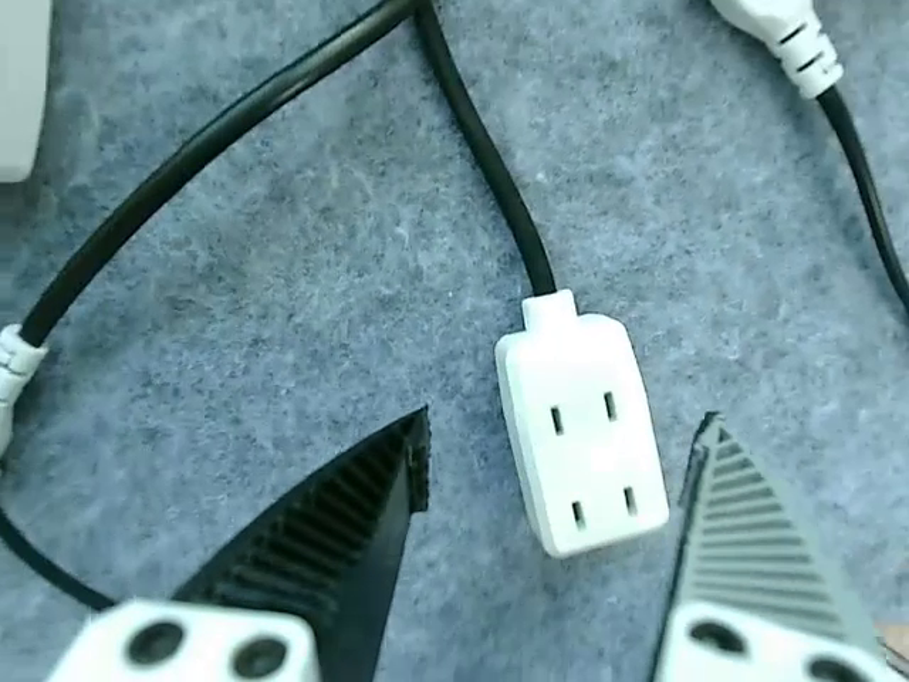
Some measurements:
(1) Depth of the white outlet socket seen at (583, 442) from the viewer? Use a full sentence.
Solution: The distance between the lens and the white outlet socket seen at (583, 442) is 14.4cm.
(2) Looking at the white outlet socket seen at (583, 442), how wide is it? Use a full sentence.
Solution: Width-wise, the white outlet socket seen at (583, 442) comes in at 3.3cm.
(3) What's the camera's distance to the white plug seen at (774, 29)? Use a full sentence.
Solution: Relative to the camera, the white plug seen at (774, 29) sits at a depth of 14.3cm.
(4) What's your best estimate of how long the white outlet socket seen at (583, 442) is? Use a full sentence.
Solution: In the real world, the longest dimension of the white outlet socket seen at (583, 442) is about 5.9cm.
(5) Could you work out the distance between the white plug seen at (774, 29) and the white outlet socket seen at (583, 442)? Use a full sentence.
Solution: Measured point to point, the white plug seen at (774, 29) and the white outlet socket seen at (583, 442) are 10.1cm apart.
